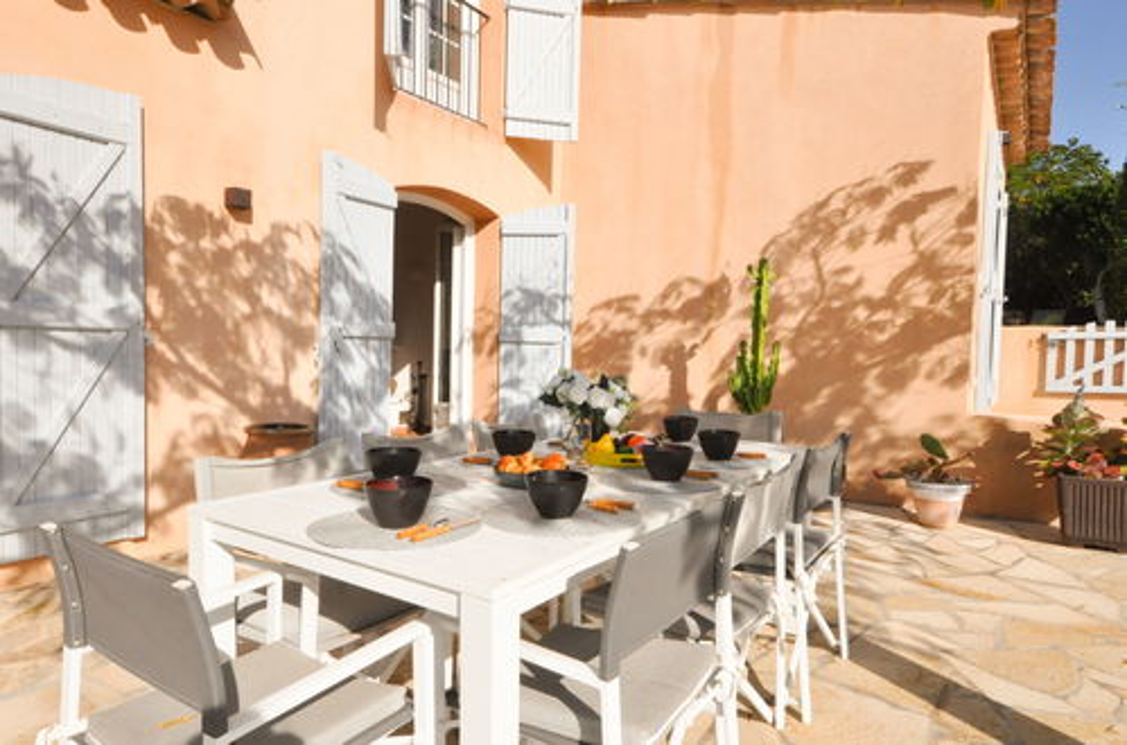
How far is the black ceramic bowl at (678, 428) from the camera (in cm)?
268.0
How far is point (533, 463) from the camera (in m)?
2.088
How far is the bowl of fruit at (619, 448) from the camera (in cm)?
242.8
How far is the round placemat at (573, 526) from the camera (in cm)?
169.7
